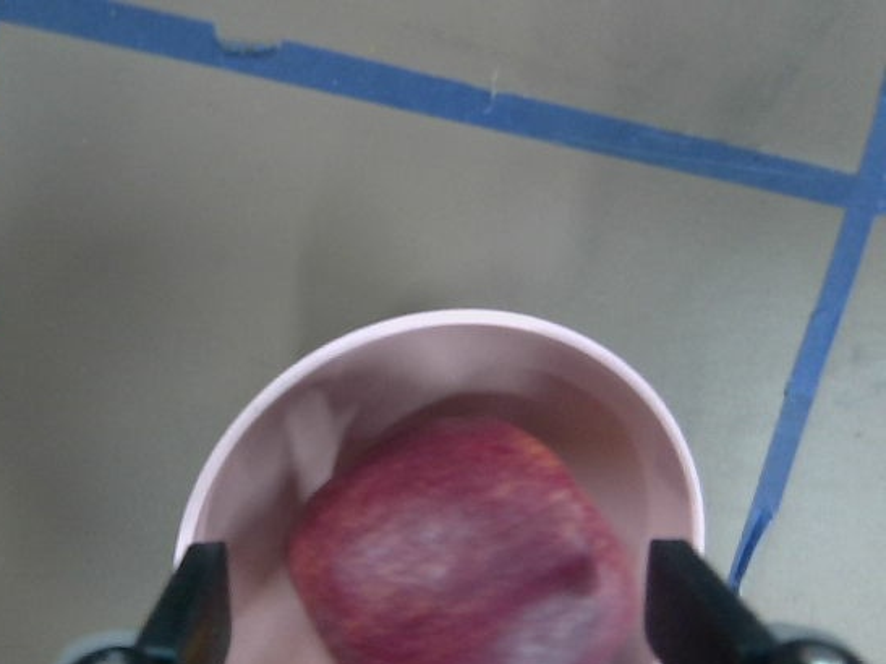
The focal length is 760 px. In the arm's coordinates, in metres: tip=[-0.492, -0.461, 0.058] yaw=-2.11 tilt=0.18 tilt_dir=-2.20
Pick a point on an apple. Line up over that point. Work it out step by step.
Apple: pixel (467, 587)
Where the gripper would land: (427, 555)
Error right in the image ≈ 0.008 m
Error up in the image ≈ -0.007 m
Image right, in the arm's axes = (cos(yaw), sin(yaw)) = (cos(-2.11), sin(-2.11)) = (-0.513, -0.858)
Image up, in the arm's axes = (-sin(yaw), cos(yaw)) = (0.858, -0.513)
Move = error right × image right + error up × image up = 0.008 × (-0.513, -0.858) + (-0.007) × (0.858, -0.513) = (-0.010, -0.003) m
New position = tip + move = (-0.492, -0.461) + (-0.010, -0.003) = (-0.502, -0.464) m
Length of the move = √((-0.010)² + (-0.003)²) = 0.010 m
Lined up before moving (within 0.02 m)? 0.010 < 0.02, so yes
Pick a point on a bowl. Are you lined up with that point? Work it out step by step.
Bowl: pixel (527, 371)
Where the gripper would land: (427, 555)
Error right in the image ≈ 0.031 m
Error up in the image ≈ 0.034 m
Image right, in the arm's axes = (cos(yaw), sin(yaw)) = (cos(-2.11), sin(-2.11)) = (-0.513, -0.858)
Image up, in the arm's axes = (-sin(yaw), cos(yaw)) = (0.858, -0.513)
Move = error right × image right + error up × image up = 0.031 × (-0.513, -0.858) + 0.034 × (0.858, -0.513) = (0.013, -0.044) m
New position = tip + move = (-0.492, -0.461) + (0.013, -0.044) = (-0.479, -0.505) m
Length of the move = √(0.013² + (-0.044)²) = 0.046 m
Lined up (within 0.02 m)? 0.046 ≥ 0.02, so no
